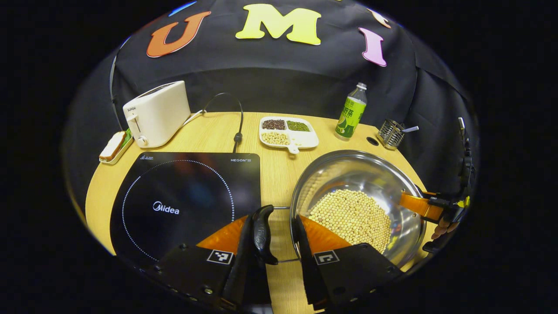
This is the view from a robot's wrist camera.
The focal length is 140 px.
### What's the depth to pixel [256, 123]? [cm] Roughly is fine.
Approximately 41 centimetres.

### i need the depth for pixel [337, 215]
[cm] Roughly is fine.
Roughly 20 centimetres from the viewpoint.

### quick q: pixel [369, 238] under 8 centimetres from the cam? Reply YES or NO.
NO

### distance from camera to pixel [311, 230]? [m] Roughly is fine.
It's roughly 0.11 metres from the lens.

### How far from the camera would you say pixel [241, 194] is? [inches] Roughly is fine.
Roughly 7 inches from the viewpoint.

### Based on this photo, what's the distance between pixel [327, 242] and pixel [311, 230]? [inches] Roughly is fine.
It's about 1 inch.

